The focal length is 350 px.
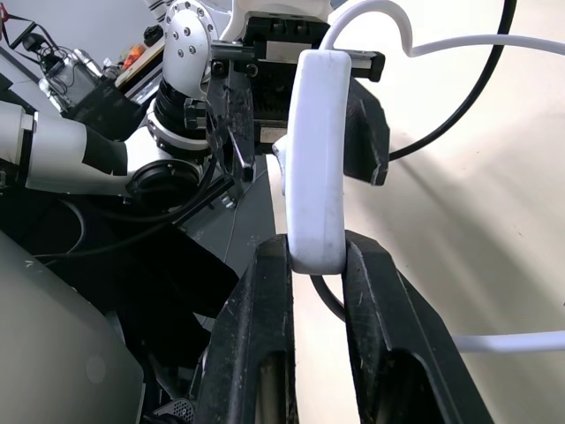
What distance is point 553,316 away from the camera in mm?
169

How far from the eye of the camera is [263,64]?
0.531ft

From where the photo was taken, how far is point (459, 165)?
255 mm

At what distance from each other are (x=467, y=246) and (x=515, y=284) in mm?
36

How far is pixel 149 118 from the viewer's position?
309 millimetres

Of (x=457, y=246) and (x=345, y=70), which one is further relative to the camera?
(x=457, y=246)

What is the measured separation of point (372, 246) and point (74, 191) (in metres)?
0.31

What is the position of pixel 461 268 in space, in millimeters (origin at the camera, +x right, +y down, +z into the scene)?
(111, 35, 210)

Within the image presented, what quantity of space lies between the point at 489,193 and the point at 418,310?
202mm

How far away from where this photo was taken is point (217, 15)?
0.23m

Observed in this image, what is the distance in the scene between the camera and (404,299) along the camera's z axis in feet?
0.22

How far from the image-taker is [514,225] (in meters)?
0.21

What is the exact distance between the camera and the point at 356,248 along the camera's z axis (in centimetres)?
8.1

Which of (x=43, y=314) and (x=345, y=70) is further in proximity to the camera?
(x=43, y=314)

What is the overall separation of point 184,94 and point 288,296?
0.25m

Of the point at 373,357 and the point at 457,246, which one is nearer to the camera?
the point at 373,357

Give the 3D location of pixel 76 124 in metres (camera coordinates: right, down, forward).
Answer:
(-0.176, -0.077, 0.302)

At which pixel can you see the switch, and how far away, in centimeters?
(318, 159), 8.5 centimeters
